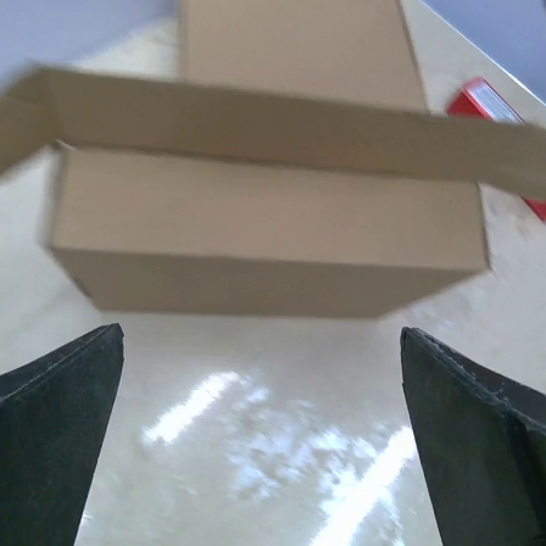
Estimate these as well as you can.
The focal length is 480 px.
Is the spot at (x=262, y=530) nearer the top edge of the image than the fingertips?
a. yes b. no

b

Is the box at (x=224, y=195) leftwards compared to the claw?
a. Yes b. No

a

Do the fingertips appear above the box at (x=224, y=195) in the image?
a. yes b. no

b

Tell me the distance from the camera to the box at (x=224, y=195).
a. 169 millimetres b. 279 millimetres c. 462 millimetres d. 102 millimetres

b

